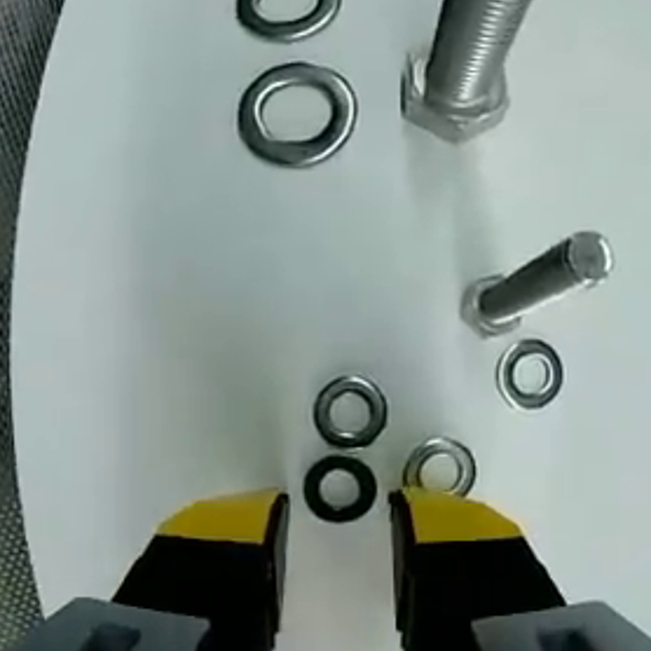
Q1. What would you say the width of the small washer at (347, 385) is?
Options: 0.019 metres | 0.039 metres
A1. 0.019 metres

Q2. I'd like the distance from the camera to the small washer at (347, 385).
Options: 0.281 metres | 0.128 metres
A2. 0.128 metres

